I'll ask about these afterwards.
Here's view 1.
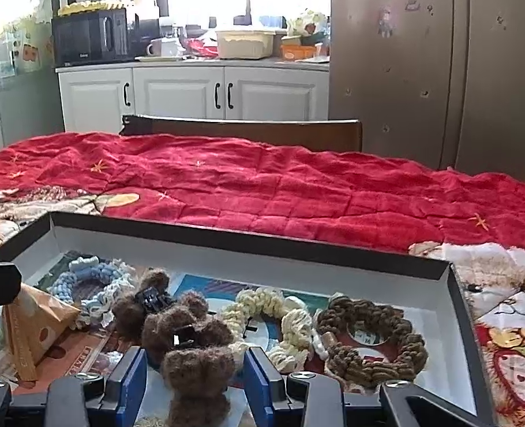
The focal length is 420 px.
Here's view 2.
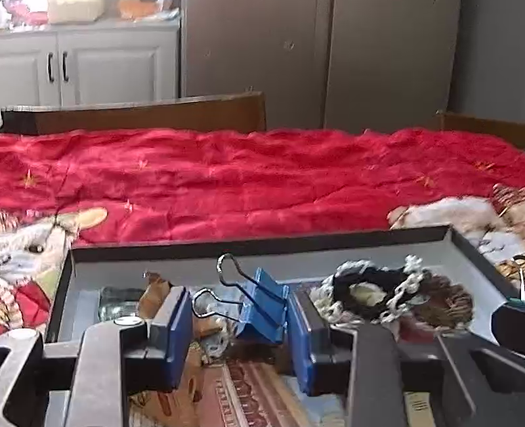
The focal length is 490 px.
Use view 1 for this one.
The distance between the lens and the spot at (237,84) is one hundred seventy-eight centimetres.
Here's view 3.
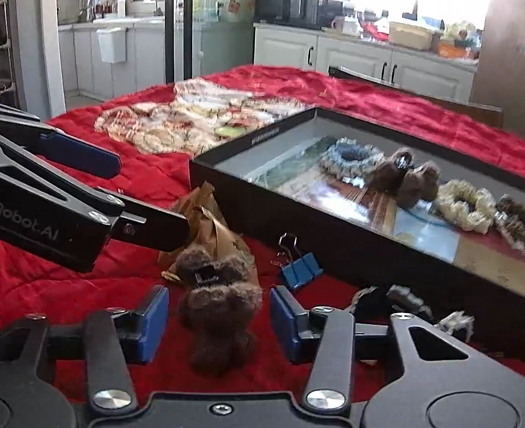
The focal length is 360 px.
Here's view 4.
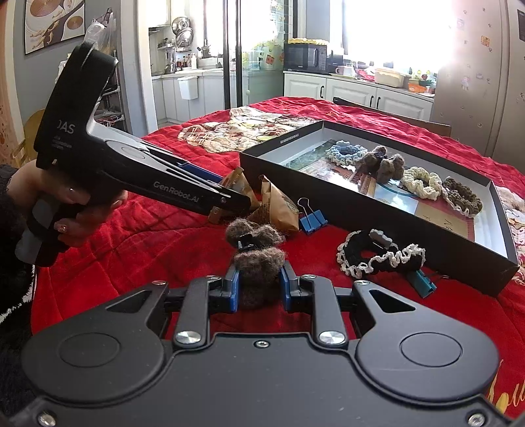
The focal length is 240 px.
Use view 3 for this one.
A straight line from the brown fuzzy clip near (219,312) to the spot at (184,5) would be two hundred four centimetres long.
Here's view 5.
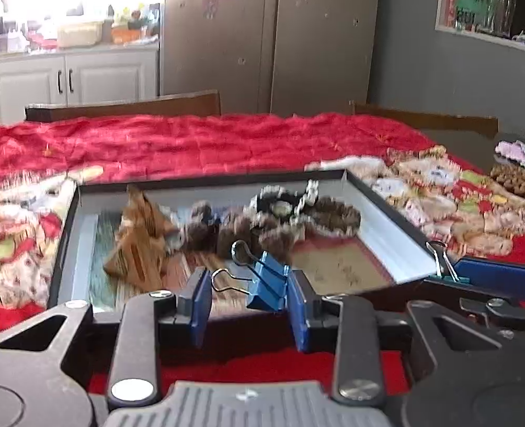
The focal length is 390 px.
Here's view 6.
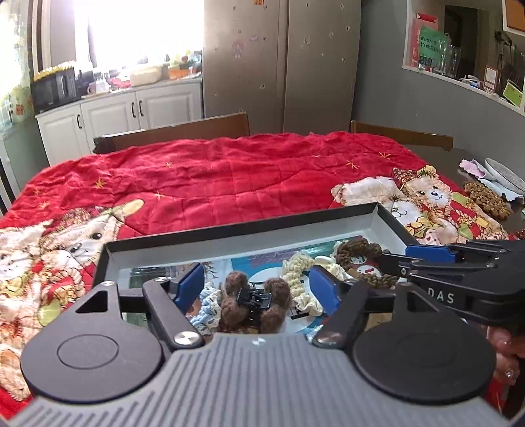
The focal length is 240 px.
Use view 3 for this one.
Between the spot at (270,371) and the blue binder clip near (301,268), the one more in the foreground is the spot at (270,371).
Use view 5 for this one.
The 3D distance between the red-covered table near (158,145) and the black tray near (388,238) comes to thirty-eight centimetres.
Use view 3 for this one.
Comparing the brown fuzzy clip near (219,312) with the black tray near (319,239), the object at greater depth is the black tray.
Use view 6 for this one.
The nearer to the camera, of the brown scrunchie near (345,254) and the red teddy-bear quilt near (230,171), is the brown scrunchie.
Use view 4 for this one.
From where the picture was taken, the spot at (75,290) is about sixteen centimetres away.
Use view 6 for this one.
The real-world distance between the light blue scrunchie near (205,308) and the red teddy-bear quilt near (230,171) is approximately twenty-seven centimetres.
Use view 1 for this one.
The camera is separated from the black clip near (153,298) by twenty-four centimetres.
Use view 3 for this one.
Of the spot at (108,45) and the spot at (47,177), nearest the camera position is the spot at (47,177).
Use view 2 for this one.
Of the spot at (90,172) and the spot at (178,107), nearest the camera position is the spot at (90,172).
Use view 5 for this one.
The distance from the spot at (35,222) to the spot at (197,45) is one hundred twenty-two centimetres.
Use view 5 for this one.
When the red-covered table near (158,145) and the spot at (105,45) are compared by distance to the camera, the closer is the red-covered table near (158,145).
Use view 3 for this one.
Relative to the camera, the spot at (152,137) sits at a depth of forty-one centimetres.
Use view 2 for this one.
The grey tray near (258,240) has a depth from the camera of thirty-seven centimetres.
